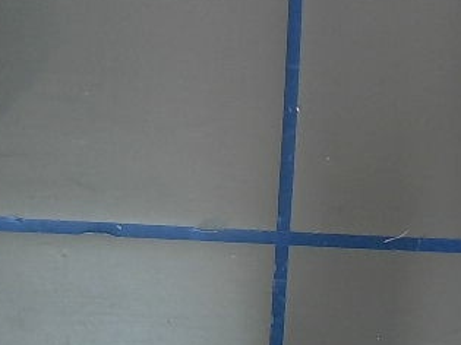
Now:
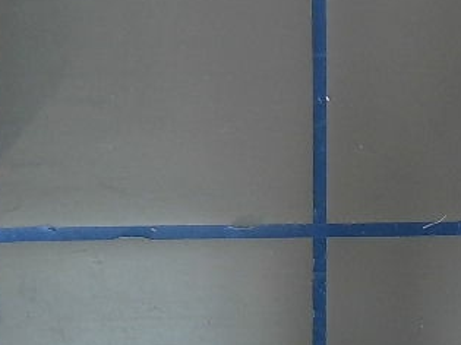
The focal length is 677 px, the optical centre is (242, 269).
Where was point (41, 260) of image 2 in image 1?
[6, 250]
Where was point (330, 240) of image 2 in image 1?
[292, 248]
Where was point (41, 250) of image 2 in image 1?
[6, 240]
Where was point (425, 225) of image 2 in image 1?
[386, 239]
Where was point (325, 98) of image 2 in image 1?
[296, 109]
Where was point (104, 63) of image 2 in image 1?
[80, 60]
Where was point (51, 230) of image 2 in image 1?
[18, 221]
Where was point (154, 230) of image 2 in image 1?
[119, 227]
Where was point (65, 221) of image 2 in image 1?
[31, 213]
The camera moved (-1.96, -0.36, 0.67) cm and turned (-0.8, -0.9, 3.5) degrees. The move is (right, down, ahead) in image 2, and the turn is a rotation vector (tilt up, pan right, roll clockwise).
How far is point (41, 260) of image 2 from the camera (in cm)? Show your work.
Match in image 1: (6, 250)
Lens distortion: small
Corrected for the turn = (6, 250) rotated by (0.8, 0.9, -3.5) degrees = (17, 255)
Disparity in x = 17 − 41 = -24 px
Pixels from centre = 17 − 242 = -225 px
Depth = (focal length × move right − pixels from centre × move ahead) ÷ disparity = (677 × (-1.96) − (-225) × 0.67) ÷ (-24) = (-1326.92 − (-150.75)) ÷ (-24) = -1176.17 ÷ (-24) = 49.0 cm
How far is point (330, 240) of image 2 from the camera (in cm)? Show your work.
Match in image 1: (292, 248)
Lens distortion: small
Corrected for the turn = (292, 248) rotated by (0.8, 0.9, -3.5) degrees = (301, 235)
Disparity in x = 301 − 330 = -29 px
Pixels from centre = 301 − 242 = 59 px
Depth = (focal length × move right − pixels from centre × move ahead) ÷ disparity = (677 × (-1.96) − 59 × 0.67) ÷ (-29) = (-1326.92 − 39.53) ÷ (-29) = -1366.45 ÷ (-29) = 47.1 cm
